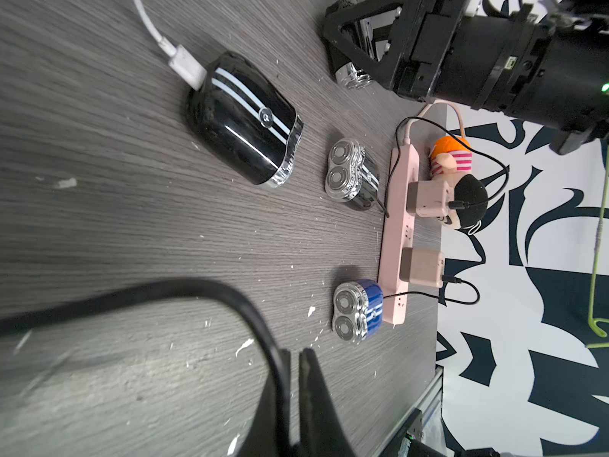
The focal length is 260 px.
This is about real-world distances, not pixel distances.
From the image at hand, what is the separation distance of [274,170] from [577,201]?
0.711 meters

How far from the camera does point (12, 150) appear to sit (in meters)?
0.087

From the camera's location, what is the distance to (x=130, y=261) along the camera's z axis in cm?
11.9

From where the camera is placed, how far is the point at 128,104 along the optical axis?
11.5 centimetres

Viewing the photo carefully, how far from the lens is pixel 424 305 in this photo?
1.778ft

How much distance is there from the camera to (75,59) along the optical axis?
99 millimetres

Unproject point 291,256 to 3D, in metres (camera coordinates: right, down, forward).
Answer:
(-0.011, 0.021, 0.213)

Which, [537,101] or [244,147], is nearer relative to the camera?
[244,147]

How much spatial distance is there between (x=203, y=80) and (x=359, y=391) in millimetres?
343

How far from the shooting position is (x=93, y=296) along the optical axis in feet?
0.355

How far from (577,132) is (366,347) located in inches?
10.75

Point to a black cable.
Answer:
(155, 291)

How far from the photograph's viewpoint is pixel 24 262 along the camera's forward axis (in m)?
0.091

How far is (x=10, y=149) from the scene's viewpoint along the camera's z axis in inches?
3.39

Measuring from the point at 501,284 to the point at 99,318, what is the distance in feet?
2.454

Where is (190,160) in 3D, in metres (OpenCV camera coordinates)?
(-0.065, -0.036, 0.140)

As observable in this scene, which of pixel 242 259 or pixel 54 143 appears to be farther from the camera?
pixel 242 259

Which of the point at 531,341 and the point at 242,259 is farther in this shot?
the point at 531,341
